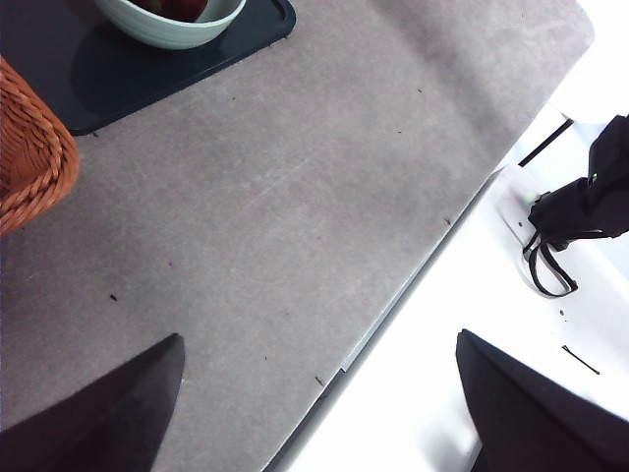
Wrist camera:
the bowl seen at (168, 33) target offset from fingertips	Left 11 cm; up 9 cm; forward 25 cm.
